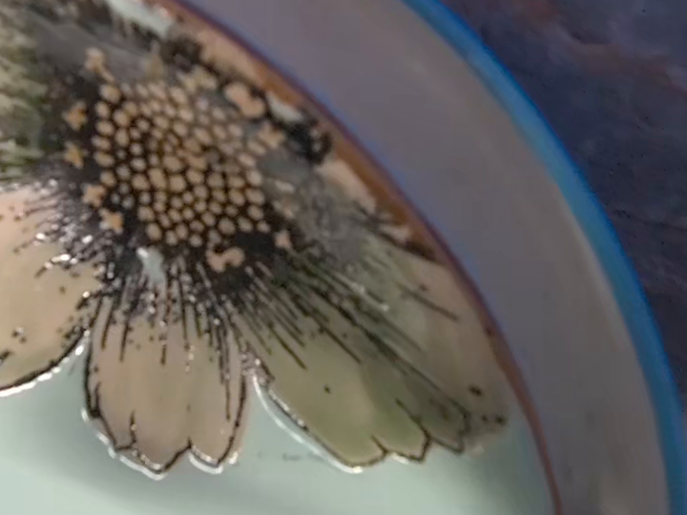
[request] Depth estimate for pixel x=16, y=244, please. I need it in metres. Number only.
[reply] 0.094
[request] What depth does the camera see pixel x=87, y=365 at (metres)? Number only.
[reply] 0.101
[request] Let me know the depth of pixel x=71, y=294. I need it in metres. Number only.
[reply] 0.097
